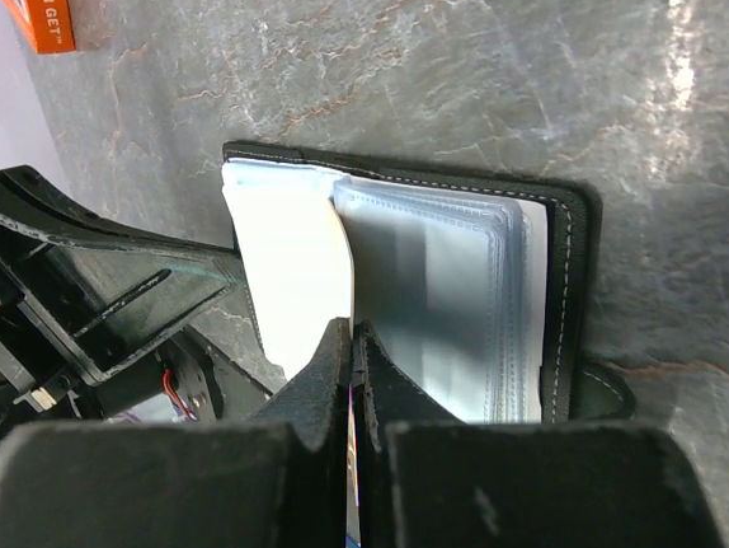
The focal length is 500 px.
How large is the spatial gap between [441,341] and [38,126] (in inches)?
23.24

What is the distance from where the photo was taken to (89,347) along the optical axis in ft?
0.71

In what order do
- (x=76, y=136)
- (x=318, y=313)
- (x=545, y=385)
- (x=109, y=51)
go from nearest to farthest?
(x=545, y=385)
(x=318, y=313)
(x=109, y=51)
(x=76, y=136)

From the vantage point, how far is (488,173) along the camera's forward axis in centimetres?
11.9

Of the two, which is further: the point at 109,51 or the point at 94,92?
the point at 94,92

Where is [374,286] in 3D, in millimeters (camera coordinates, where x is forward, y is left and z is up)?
(160, -3, -4)

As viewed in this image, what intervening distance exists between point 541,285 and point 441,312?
0.109 ft

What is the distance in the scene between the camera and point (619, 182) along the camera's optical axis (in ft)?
0.32

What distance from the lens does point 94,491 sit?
0.102 ft

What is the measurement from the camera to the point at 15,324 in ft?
0.68

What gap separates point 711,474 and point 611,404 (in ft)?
0.07

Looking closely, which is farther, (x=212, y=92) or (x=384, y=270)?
(x=212, y=92)

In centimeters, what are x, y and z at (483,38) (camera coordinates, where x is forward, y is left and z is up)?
(10.8, -2.6, 5.1)

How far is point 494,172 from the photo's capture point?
0.386 feet

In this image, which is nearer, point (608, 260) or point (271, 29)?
point (608, 260)

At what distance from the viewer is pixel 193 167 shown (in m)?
0.25

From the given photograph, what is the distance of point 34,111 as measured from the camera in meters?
0.54

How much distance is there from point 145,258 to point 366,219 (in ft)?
0.39

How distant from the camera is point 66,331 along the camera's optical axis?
21.0cm

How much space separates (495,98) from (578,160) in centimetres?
2.3

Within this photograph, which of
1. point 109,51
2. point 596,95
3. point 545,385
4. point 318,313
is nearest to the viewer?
point 596,95

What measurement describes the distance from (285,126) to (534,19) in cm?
10.0

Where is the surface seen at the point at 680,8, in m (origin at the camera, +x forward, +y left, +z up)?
(0.080, -0.051, 0.043)
